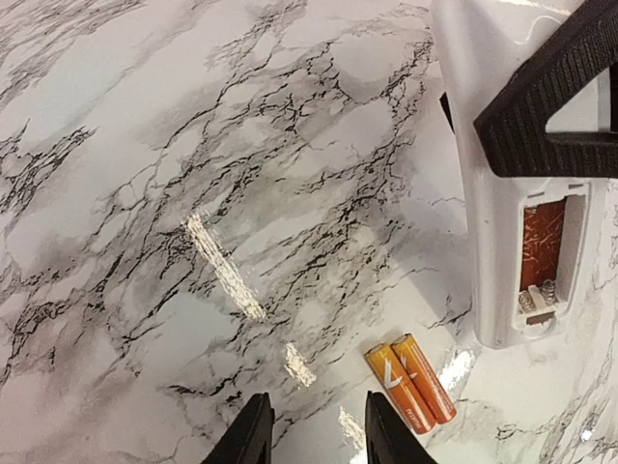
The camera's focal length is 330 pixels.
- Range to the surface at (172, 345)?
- I'd say 11.7 cm.
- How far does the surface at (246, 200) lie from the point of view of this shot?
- Somewhere near 14.1 cm.
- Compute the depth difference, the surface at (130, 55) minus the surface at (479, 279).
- Looks like 5.8 cm.
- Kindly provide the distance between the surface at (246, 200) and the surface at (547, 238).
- About 12.1 cm, straight-line.
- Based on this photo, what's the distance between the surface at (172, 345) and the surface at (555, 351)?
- ~19.5 cm
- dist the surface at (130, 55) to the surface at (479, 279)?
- approx 22.1 cm
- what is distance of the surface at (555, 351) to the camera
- The surface at (555, 351) sits about 14.1 cm away.
